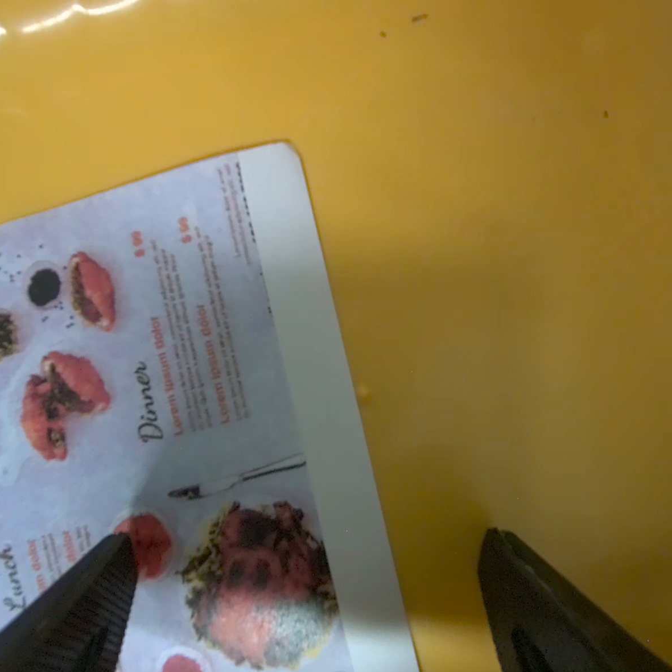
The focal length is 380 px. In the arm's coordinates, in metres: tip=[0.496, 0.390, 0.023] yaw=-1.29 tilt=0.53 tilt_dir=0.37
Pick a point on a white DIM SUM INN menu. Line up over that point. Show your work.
White DIM SUM INN menu: at (75, 375)
Where the gripper would land: (302, 552)
Offset right in the picture ~ -0.060 m
Offset up in the picture ~ 0.041 m
Picture right, in the arm's axes = (cos(yaw), sin(yaw)) = (cos(-1.29), sin(-1.29)) = (0.277, -0.961)
Picture up, in the arm's axes = (-sin(yaw), cos(yaw)) = (0.961, 0.277)
Move = offset right * picture right + offset up * picture up = -0.060 * (0.277, -0.961) + 0.041 * (0.961, 0.277) = (0.023, 0.069) m
New position = tip + move = (0.496, 0.390) + (0.023, 0.069) = (0.519, 0.459) m
Distance to move = sqrt(0.023**2 + 0.069**2) = 0.073 m
Lined up before moving (within 0.02 m)? 0.073 >= 0.02, so no
